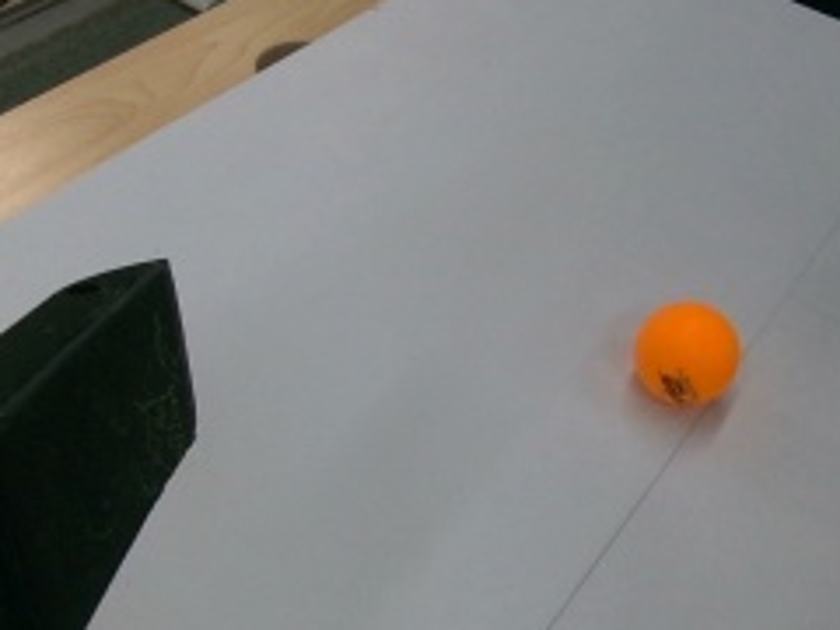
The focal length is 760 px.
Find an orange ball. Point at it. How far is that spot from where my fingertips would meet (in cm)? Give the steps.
Where the fingertips would meet: pixel (516, 328), depth ≈ 10.8 cm
Orange ball: pixel (687, 337), depth ≈ 28.1 cm
Ahead = object depth − fingertip depth = 28.1 − 10.8 = 17.3 cm
Right of the fingertips ≈ 7.1 cm
Down from the fingertips ≈ -0.4 cm
Total distance = √(ahead² + right² + down²) = √(17.3² + 7.1² + (-0.4)²) = 18.7 cm
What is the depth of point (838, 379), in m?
0.321
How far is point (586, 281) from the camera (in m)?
0.344
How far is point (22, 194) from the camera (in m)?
0.390
